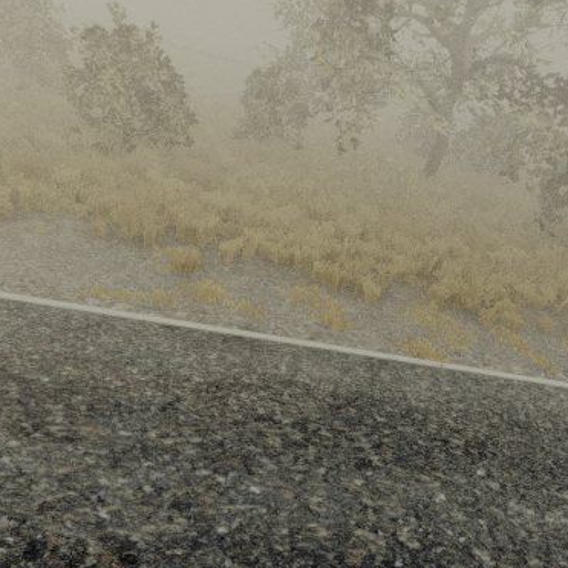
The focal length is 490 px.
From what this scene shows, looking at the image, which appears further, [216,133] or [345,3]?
[216,133]

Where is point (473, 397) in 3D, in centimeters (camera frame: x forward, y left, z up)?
(608, -246, -148)

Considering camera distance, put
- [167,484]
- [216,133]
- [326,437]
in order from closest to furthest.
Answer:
1. [167,484]
2. [326,437]
3. [216,133]

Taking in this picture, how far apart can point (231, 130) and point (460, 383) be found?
46.4ft

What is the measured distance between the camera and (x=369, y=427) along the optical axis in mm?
5081

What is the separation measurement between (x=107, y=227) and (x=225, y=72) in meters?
29.6

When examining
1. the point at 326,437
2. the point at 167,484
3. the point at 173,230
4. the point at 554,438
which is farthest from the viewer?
the point at 173,230

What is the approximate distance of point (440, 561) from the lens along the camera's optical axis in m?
3.71

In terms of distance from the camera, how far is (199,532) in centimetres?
357

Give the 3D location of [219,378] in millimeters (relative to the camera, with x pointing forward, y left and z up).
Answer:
(5366, 698, -1069)

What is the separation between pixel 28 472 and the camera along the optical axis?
3778 mm

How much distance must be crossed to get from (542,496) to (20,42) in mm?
17741

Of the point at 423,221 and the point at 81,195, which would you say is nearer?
the point at 81,195

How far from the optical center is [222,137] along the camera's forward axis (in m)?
16.7

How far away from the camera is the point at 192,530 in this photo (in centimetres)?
357

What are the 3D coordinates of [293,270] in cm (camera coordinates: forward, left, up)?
(897, -19, 21)

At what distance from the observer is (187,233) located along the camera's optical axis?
928cm

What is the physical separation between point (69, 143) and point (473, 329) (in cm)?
1033

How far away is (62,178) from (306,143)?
1079cm

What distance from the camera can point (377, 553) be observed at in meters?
3.67

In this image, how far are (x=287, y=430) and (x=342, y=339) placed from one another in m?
2.55

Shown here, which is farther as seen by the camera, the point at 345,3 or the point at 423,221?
the point at 423,221
